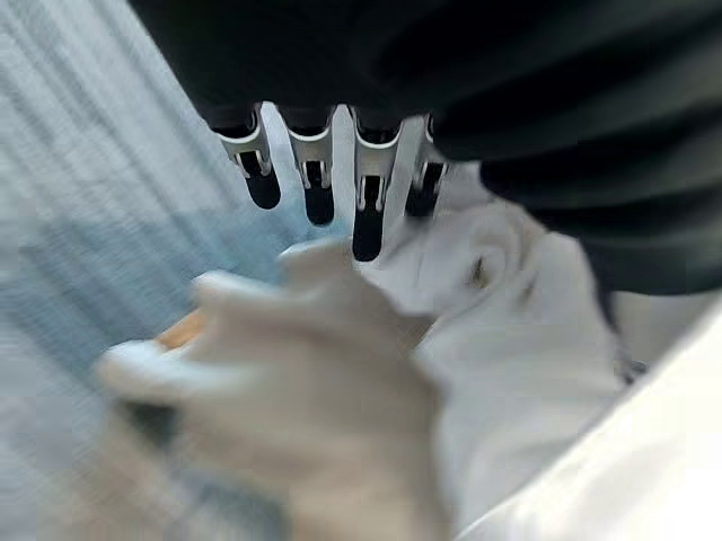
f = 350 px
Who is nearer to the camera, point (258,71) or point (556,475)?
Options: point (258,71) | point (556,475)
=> point (258,71)
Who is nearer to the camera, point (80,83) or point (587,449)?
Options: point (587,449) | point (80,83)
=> point (587,449)
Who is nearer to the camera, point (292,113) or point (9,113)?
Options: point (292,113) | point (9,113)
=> point (292,113)
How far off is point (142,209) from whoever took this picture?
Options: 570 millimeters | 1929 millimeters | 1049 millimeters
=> 570 millimeters
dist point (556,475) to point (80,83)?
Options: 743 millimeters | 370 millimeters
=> 743 millimeters
